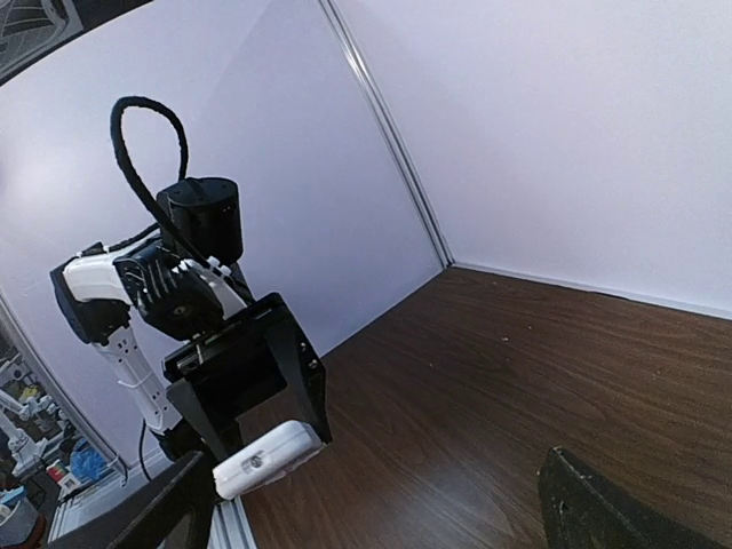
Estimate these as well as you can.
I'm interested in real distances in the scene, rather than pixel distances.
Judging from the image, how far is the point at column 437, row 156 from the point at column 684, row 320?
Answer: About 64.0 centimeters
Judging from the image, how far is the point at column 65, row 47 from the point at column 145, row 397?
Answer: About 76.3 centimeters
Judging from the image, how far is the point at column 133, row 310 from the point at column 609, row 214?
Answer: About 94.4 centimeters
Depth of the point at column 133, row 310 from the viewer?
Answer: About 72.6 centimeters
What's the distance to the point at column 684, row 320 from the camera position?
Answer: About 45.7 centimeters
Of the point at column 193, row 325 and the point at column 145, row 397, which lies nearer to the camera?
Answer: The point at column 193, row 325
